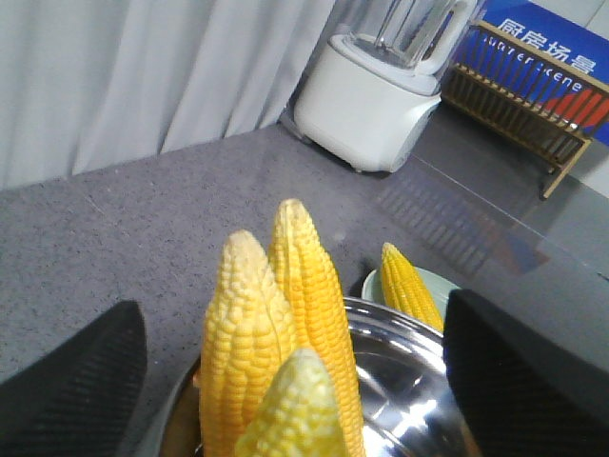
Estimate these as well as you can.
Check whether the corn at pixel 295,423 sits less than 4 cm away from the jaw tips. yes
